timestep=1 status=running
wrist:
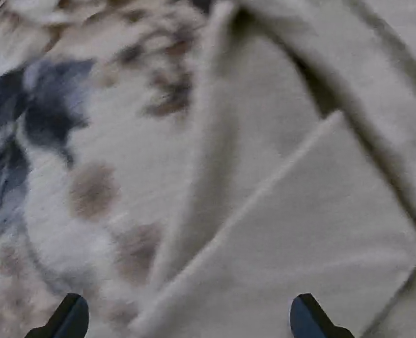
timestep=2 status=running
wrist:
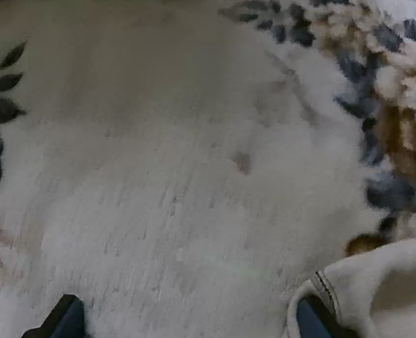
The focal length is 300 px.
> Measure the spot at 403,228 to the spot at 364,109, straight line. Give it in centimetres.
Around 5.6 cm.
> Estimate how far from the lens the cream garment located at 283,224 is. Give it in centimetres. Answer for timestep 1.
The depth is 12.9 cm.
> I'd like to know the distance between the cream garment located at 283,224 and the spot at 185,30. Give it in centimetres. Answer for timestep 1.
Around 10.8 cm, point to point.
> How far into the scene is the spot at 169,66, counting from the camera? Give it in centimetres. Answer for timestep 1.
Around 14.2 cm.
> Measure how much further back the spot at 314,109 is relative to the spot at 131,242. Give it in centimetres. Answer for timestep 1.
About 2.5 cm.
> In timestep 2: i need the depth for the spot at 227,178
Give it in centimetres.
I'd say 10.8 cm.
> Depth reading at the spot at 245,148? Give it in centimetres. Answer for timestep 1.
It's 14.0 cm away.
